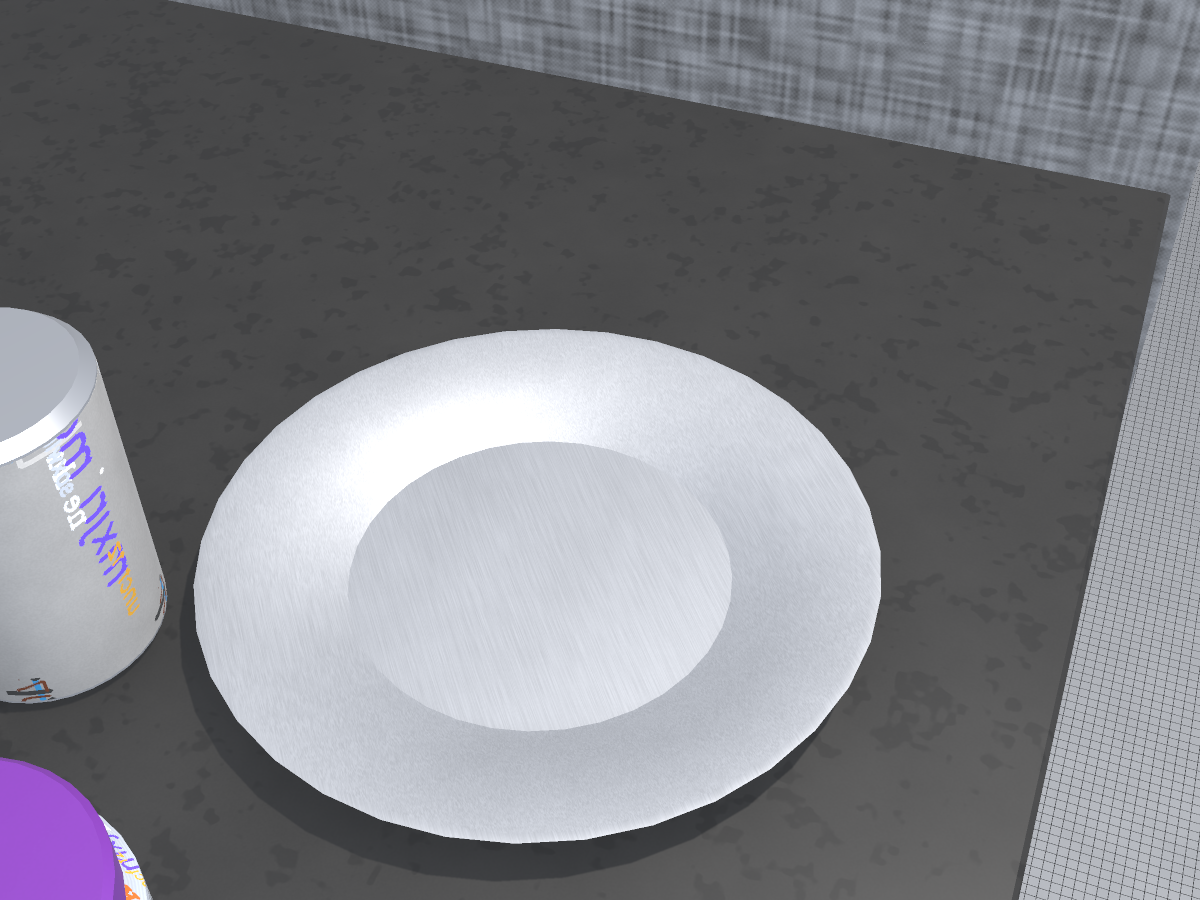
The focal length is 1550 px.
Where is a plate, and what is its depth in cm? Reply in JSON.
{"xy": [537, 586], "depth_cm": 53.1}
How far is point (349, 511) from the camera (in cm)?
55.4
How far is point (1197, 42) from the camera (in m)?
0.708
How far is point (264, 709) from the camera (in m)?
0.480
